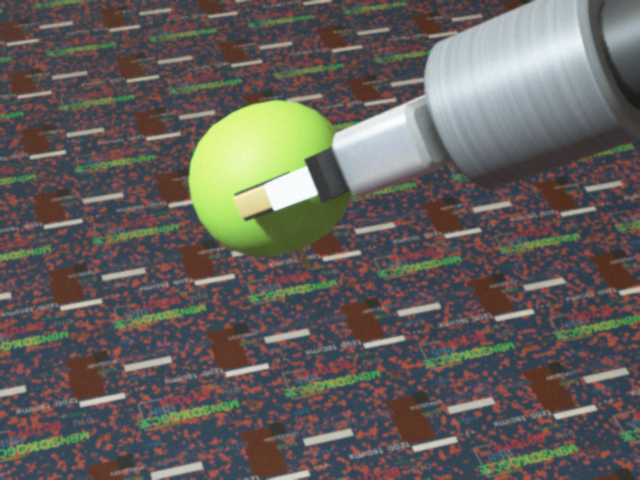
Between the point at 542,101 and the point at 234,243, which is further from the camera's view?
the point at 234,243

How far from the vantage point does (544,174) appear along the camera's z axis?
2.34 meters

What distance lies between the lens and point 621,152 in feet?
7.87

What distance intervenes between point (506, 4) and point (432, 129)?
2468 millimetres

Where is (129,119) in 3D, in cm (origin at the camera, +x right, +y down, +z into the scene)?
(-38.6, -24.4, 248.1)

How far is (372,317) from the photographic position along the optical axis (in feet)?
6.63

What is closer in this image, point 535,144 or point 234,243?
point 535,144

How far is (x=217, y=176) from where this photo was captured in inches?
21.33

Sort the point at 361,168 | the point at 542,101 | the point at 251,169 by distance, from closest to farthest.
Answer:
the point at 542,101 → the point at 361,168 → the point at 251,169

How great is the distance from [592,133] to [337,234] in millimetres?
1728

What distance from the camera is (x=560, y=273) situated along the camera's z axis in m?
2.11

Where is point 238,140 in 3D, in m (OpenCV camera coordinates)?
(-0.036, -0.044, 0.540)

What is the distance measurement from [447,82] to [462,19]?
2.39 meters

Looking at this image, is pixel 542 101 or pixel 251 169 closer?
pixel 542 101

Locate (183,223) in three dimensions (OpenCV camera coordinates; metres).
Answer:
(-0.247, -0.030, 2.215)

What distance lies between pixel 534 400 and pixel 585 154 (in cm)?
143.9

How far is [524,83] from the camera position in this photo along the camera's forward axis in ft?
1.53

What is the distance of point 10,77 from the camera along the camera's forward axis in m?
2.60

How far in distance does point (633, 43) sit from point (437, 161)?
87mm

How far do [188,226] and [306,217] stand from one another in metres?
1.68

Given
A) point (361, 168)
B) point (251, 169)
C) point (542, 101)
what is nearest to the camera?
point (542, 101)

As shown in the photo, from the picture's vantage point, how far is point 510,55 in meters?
0.47

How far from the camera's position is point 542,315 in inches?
79.84
